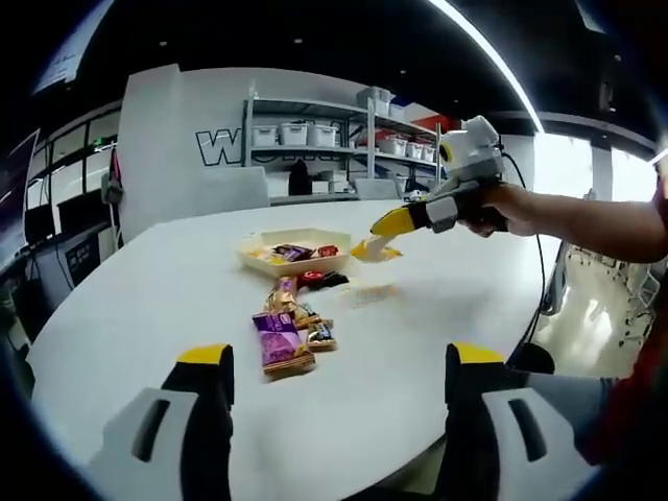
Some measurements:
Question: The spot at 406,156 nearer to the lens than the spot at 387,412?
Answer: Nope

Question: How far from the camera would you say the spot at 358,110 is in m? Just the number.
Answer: 2.41

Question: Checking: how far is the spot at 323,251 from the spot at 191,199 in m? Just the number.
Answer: 2.51

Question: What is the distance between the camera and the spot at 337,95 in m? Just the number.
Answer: 2.74

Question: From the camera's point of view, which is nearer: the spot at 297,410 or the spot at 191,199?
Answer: spot at 297,410

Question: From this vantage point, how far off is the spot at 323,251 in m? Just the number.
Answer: 0.40

